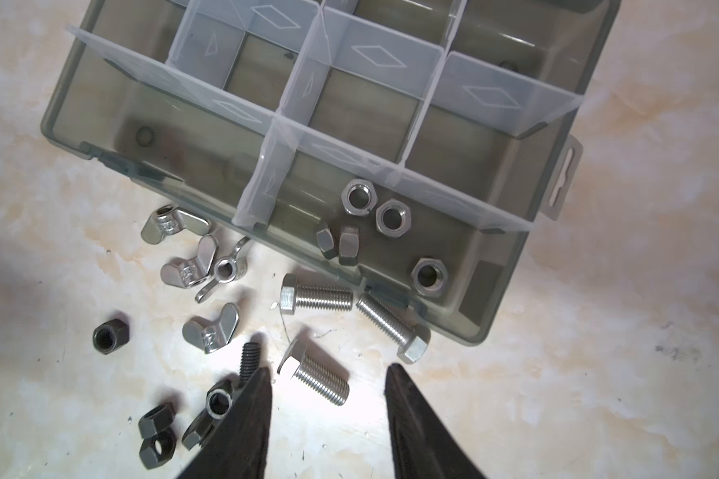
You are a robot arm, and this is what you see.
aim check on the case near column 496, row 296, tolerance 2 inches No.
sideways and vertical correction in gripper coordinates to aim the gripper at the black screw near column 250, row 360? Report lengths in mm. Left 59 millimetres and down 76 millimetres.
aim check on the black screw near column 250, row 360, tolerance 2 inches No.
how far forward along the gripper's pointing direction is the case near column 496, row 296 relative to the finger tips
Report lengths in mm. Roughly 57 millimetres.
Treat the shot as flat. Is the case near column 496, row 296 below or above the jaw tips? Above.
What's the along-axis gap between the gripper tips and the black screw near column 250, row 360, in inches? Roughly 3 inches.
